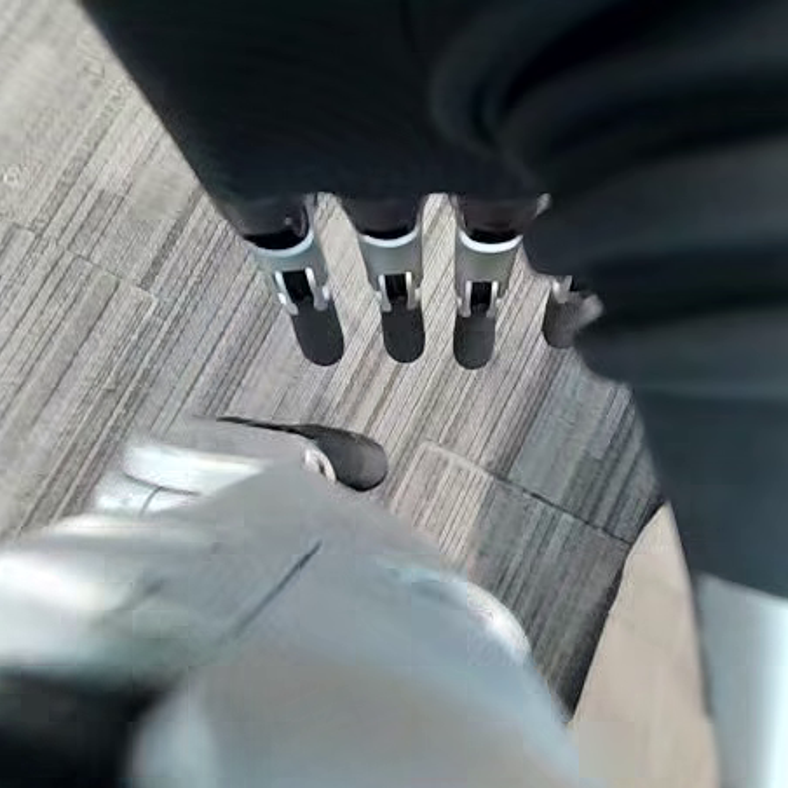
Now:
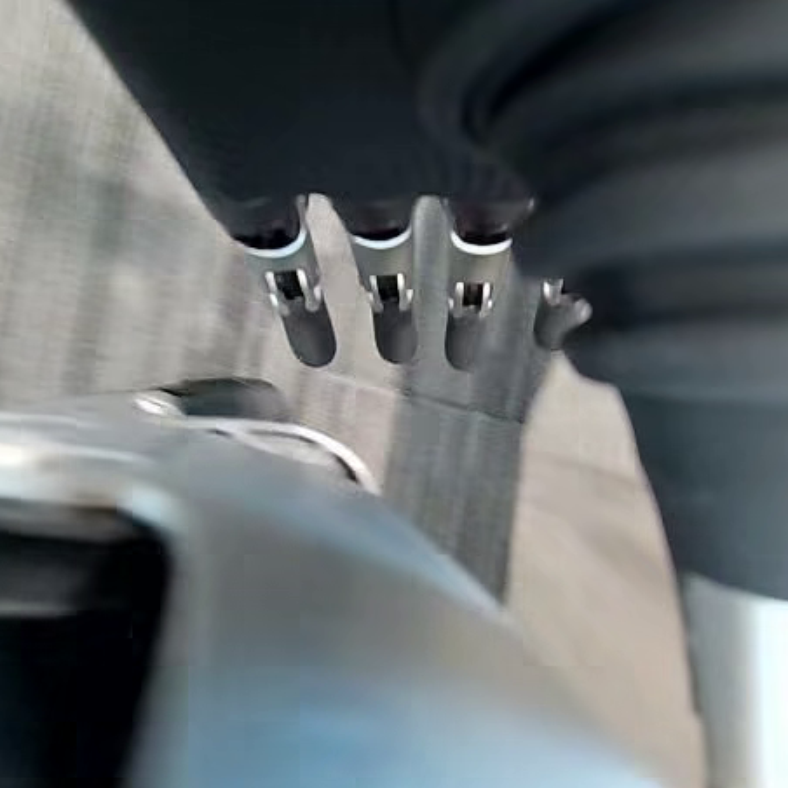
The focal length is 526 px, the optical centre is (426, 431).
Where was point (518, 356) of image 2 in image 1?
[598, 469]
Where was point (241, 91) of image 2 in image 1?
on the gripper
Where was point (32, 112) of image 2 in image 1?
hidden
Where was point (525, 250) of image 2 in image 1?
on the gripper
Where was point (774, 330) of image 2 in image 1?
on the gripper
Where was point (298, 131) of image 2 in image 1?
on the gripper
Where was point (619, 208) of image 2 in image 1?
on the gripper
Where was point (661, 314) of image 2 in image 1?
on the gripper
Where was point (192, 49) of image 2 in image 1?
on the gripper
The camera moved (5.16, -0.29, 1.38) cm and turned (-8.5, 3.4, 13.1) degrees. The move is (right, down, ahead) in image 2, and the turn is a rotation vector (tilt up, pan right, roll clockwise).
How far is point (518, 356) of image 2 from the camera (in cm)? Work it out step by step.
Same point in image 1: (598, 469)
Lens distortion: small
Without the rotation = (598, 469) rotated by (8.5, -3.4, -13.1) degrees = (560, 355)
Disparity in x = 560 - 518 = 42 px
Pixels from centre = 560 - 426 = 134 px
Depth = (focal length * move right - pixels from centre * move ahead) / disparity = (526 * 5.16 - 134 * 1.38) / 42 = (2714.16 - 184.92) / 42 = 2529.24 / 42 = 60.2 cm
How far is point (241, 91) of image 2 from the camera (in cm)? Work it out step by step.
Same point in image 1: it moves with the camera, so can't triangulate
Depth by eye: about 6.4 cm
